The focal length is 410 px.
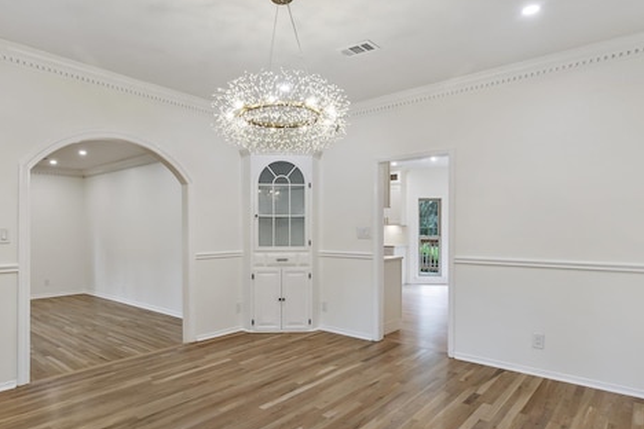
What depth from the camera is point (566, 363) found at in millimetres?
3918

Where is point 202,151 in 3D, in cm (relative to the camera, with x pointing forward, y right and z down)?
(499, -148, -76)

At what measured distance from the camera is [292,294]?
537cm

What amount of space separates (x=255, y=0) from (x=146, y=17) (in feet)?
2.82

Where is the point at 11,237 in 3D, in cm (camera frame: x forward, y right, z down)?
(332, -270, 20)

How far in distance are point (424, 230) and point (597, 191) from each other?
7.13 m

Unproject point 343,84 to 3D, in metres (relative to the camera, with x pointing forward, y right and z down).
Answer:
(4.62, 0.21, -1.41)

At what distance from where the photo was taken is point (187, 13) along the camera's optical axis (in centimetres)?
299

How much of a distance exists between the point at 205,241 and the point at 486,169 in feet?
10.6

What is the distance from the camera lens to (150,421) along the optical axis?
2.78 m

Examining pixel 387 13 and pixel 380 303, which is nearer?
pixel 387 13

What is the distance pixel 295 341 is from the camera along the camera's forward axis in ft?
16.1

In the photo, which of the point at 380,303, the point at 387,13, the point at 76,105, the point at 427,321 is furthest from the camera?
the point at 427,321

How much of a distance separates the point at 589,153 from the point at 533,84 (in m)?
0.82

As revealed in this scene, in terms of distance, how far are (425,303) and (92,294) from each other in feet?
21.7

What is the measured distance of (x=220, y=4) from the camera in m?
2.89

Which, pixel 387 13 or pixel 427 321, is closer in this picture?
pixel 387 13

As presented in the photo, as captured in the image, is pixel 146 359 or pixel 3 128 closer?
pixel 3 128

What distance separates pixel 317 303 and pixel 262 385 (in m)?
2.08

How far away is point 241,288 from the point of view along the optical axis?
5382mm

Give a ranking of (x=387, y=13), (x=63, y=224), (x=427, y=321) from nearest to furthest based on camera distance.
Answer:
(x=387, y=13) → (x=427, y=321) → (x=63, y=224)

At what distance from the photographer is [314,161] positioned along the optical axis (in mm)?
5499

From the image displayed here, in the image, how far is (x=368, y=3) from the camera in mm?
2983
